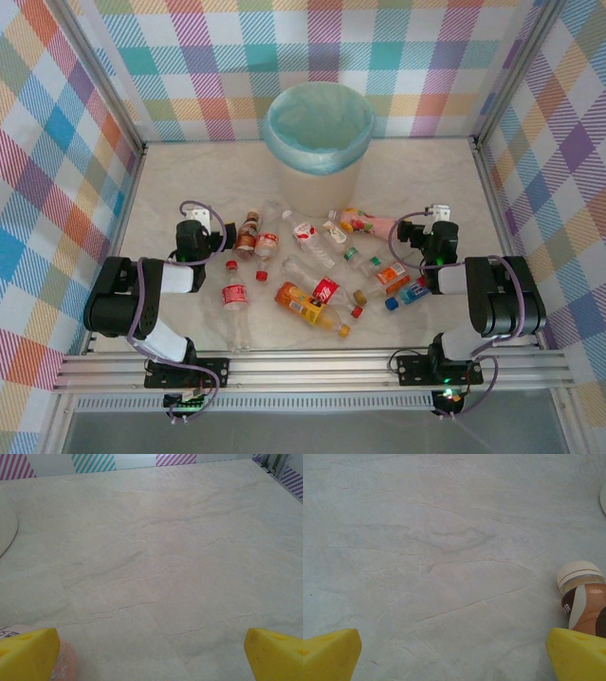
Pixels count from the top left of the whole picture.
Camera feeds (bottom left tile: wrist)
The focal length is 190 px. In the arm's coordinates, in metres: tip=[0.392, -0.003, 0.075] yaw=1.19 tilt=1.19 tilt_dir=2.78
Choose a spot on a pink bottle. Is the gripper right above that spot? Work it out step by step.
Pink bottle: pixel (69, 666)
Going straight down, the gripper lands at: (156, 671)
Offset right in the picture ≈ -0.055 m
Offset up in the picture ≈ -0.004 m
Picture right, in the arm's axes = (cos(yaw), sin(yaw)) = (cos(1.19), sin(1.19)) = (0.372, 0.928)
Picture up, in the arm's axes = (-sin(yaw), cos(yaw)) = (-0.928, 0.372)
Move = offset right × picture right + offset up × picture up = -0.055 × (0.372, 0.928) + (-0.004) × (-0.928, 0.372) = (-0.017, -0.053) m
Target = tip + move = (0.392, -0.003) + (-0.017, -0.053) = (0.375, -0.056) m
Length of the move = √((-0.017)² + (-0.053)²) = 0.056 m
Lined up (within 0.02 m)? 0.056 ≥ 0.02, so no
